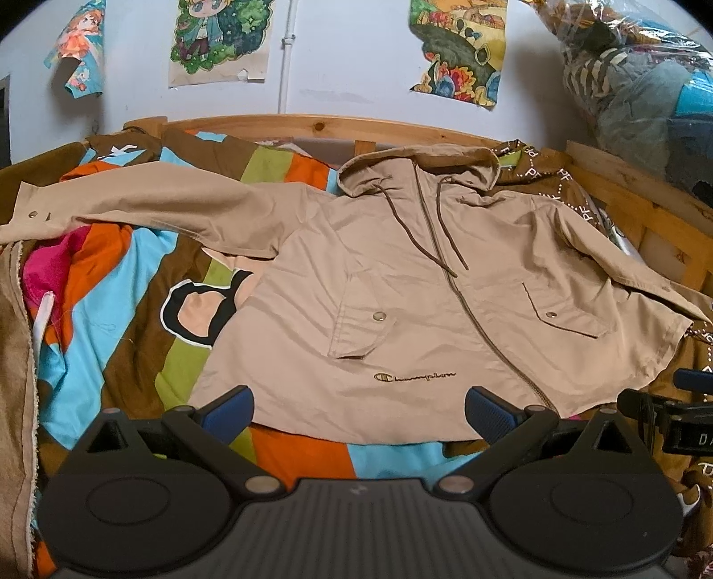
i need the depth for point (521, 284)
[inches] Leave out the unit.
18.2
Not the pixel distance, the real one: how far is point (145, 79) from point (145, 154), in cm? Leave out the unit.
39.7
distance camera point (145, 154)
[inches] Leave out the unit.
16.7
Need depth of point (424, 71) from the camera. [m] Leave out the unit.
0.641
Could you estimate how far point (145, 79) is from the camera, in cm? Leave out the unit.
55.2
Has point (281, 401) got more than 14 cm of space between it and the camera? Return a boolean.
True
